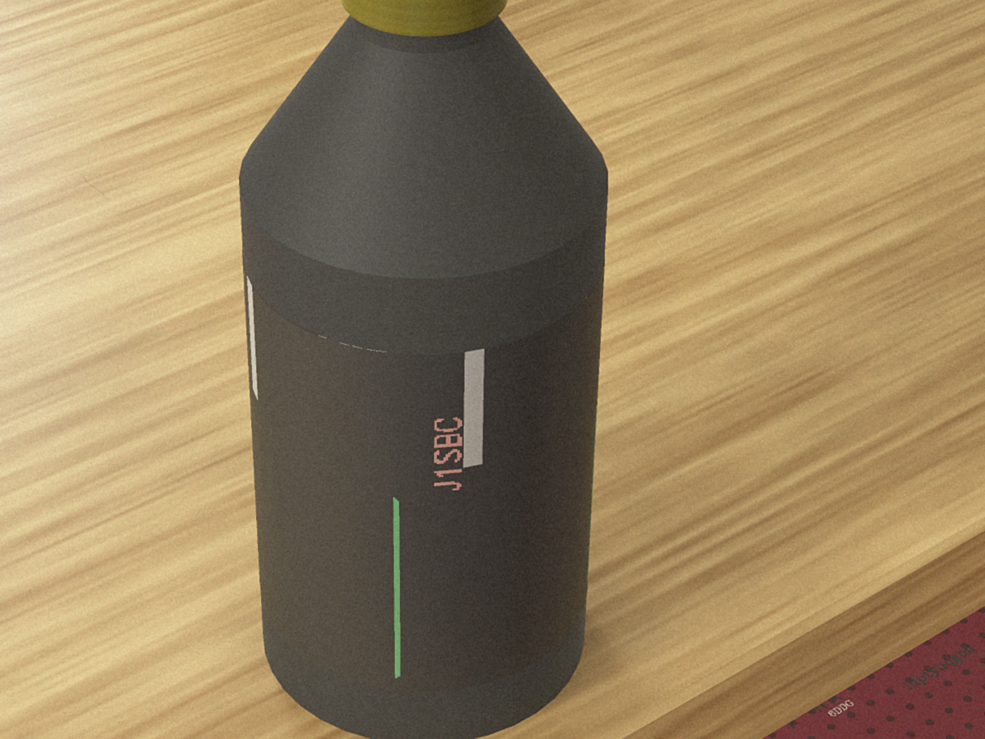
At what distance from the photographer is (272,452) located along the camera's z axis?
475mm

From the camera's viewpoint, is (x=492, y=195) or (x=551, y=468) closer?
(x=492, y=195)

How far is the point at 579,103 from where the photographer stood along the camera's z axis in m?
0.709

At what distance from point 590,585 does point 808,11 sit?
10.90 inches

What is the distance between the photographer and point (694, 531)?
1.827 ft

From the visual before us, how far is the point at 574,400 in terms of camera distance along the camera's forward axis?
0.468 metres

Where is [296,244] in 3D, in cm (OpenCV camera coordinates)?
(-3.5, -2.2, 43.9)

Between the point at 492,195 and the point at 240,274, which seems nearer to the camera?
the point at 492,195

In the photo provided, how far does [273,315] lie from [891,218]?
0.259 meters

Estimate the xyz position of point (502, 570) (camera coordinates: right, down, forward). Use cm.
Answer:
(0.2, 3.9, 47.8)

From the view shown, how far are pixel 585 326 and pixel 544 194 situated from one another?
1.28 inches

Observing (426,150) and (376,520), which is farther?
(376,520)

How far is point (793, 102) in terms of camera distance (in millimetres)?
712

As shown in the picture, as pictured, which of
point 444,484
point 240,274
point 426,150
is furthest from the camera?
point 240,274

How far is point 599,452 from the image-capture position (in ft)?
1.901

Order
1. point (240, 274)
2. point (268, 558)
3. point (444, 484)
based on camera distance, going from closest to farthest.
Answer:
point (444, 484), point (268, 558), point (240, 274)

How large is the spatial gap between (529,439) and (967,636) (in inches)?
51.41

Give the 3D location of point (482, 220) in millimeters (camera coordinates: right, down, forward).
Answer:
(-2, -26, 434)

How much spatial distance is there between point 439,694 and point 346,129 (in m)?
0.124

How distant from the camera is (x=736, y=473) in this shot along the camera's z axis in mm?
574

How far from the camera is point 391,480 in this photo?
0.460 metres

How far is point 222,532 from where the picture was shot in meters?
0.554

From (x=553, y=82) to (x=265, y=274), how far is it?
0.928 ft
